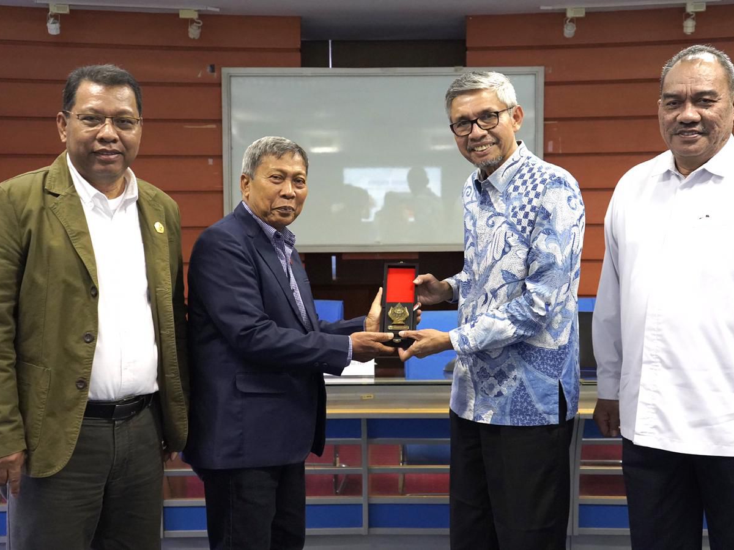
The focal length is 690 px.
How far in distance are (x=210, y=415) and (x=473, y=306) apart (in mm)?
768

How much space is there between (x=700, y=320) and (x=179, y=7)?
484cm

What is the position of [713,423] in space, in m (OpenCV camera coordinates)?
(0.80, 0.34, 1.56)

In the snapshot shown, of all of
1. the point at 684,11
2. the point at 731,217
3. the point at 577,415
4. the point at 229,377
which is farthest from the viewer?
the point at 684,11

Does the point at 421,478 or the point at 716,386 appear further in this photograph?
the point at 421,478

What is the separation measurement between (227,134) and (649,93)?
11.0 ft

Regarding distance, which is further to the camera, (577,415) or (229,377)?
(577,415)

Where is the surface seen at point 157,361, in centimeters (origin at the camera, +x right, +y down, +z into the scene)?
(-54, 22, 181)

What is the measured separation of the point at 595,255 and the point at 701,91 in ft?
13.2

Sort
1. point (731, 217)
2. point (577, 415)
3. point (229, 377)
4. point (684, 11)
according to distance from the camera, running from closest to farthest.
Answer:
1. point (731, 217)
2. point (229, 377)
3. point (577, 415)
4. point (684, 11)

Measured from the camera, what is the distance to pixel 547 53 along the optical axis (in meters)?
5.39

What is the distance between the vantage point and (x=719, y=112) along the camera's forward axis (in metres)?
1.58

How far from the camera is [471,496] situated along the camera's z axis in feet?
6.23

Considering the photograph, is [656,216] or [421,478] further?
[421,478]

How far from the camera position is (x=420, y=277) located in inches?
85.7

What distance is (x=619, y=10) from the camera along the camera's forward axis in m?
5.26

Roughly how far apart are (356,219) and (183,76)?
1781 mm

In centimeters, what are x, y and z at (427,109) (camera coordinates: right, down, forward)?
(49, -135, 559)

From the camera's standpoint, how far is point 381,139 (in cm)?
564

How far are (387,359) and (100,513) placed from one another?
1467 mm

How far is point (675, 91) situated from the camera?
62.9 inches

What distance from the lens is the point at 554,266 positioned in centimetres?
171

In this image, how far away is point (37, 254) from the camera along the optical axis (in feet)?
5.40
